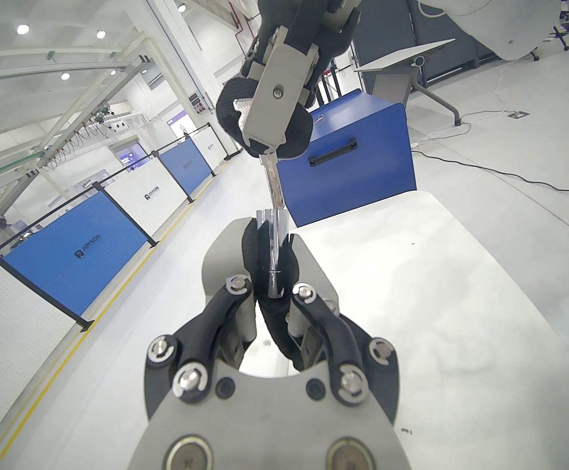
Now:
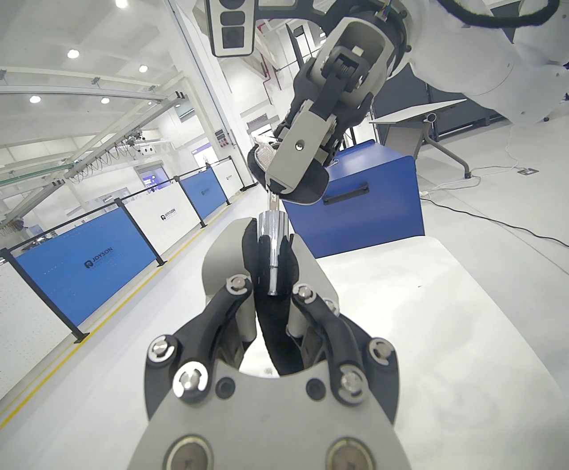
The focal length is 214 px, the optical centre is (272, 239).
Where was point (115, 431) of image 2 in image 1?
[134, 407]
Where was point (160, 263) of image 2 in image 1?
[152, 244]
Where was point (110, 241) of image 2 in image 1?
[97, 228]
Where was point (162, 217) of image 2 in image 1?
[147, 196]
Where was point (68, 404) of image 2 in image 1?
[85, 389]
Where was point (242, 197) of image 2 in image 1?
[227, 166]
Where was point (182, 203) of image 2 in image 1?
[165, 179]
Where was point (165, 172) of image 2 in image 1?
[142, 148]
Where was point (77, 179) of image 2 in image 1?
[51, 167]
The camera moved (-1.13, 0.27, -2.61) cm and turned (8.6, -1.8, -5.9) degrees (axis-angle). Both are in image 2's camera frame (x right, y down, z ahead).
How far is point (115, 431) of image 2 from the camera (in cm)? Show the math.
In image 1: (134, 407)
Lens distortion: too large to triangulate
Depth: about 106.9 cm
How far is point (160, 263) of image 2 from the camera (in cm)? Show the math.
In image 1: (152, 244)
Lens distortion: small
With the camera's turn undone = (152, 244) rotated by (-8.6, 1.8, 5.9) degrees = (158, 264)
Parallax in x = 158 - 160 = -2 px, too small to triangulate
Depth: about 343.1 cm
